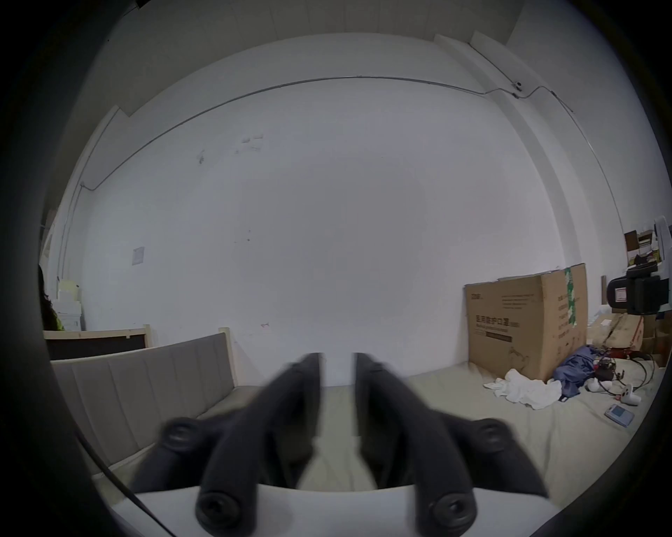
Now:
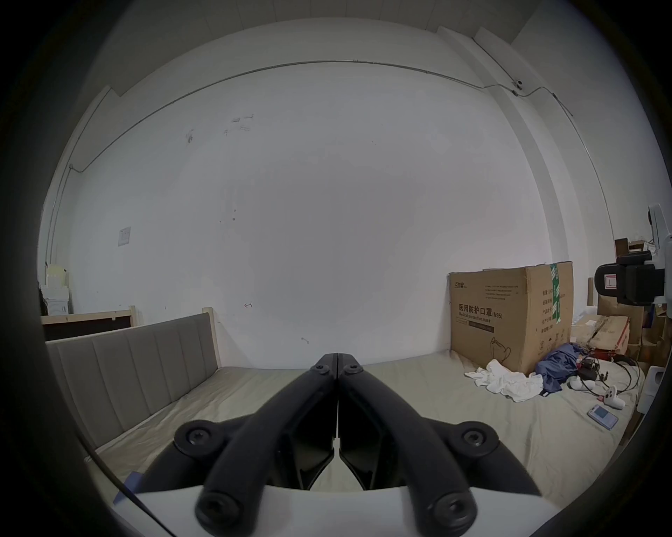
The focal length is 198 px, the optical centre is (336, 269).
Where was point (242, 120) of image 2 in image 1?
[251, 140]
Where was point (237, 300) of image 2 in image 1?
[253, 319]
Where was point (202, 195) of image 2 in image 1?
[215, 216]
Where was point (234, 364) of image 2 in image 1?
[251, 383]
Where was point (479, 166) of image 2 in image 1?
[487, 174]
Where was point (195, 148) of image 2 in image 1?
[206, 169]
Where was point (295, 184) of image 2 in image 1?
[308, 203]
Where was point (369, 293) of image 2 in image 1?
[386, 309]
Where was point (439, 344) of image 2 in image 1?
[457, 357]
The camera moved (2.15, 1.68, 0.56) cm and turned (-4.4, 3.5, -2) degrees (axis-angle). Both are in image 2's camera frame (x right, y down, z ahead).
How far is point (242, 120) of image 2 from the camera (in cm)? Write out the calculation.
Same point in image 1: (251, 140)
Lens distortion: too large to triangulate
Depth by eye: about 118.9 cm
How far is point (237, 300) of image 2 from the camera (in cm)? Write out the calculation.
Same point in image 1: (253, 319)
Lens distortion: too large to triangulate
Depth by eye: about 110.2 cm
